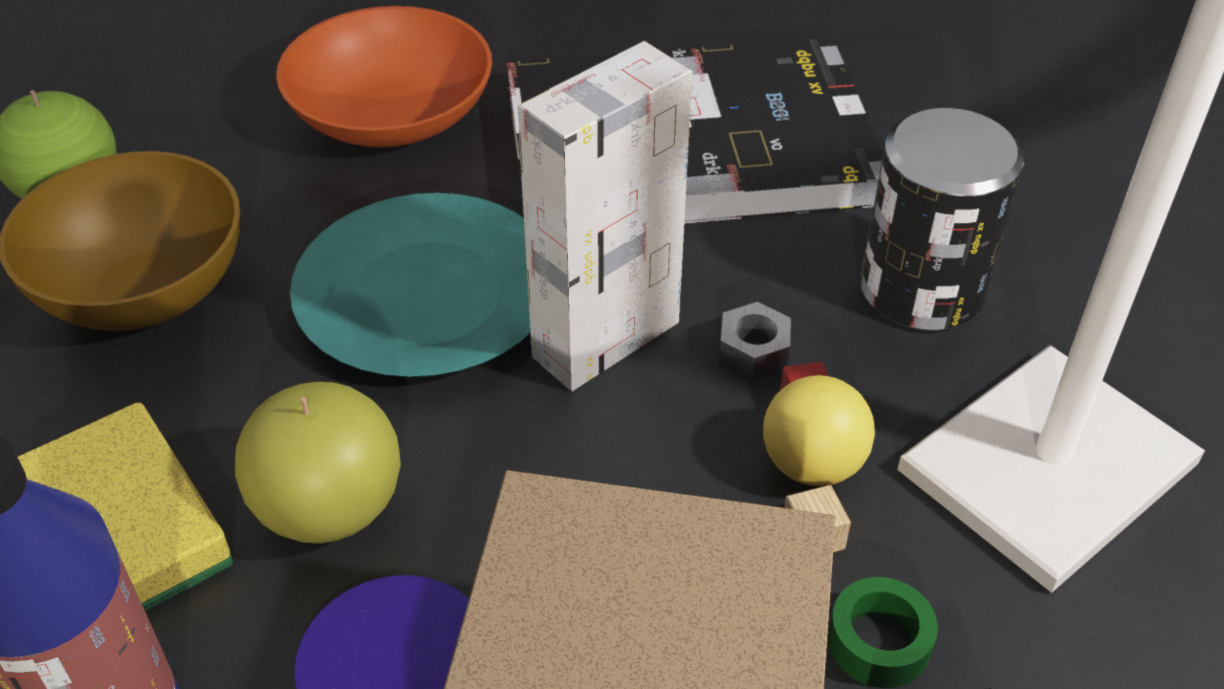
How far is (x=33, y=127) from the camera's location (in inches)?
32.06

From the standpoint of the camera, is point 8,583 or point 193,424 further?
point 193,424

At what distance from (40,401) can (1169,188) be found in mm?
587

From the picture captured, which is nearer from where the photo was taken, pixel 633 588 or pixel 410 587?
pixel 633 588

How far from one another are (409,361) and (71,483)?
0.609 feet

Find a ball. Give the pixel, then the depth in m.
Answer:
[819, 431], 0.670 m

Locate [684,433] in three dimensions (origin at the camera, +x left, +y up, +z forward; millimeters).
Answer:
(-39, -48, 733)

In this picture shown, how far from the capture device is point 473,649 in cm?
53.0

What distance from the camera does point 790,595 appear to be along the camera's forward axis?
21.55 inches

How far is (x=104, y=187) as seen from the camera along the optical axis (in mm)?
823

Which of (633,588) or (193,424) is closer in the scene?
(633,588)

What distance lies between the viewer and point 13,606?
49.8 centimetres

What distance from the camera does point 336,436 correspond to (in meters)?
0.640

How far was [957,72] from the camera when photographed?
3.172 ft

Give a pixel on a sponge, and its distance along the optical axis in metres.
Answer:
(137, 500), 0.669 metres

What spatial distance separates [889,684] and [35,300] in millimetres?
492

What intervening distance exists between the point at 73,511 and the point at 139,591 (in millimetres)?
137

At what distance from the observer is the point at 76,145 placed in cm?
82.2

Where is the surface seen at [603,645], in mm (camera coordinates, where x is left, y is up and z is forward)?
(3, -118, 531)
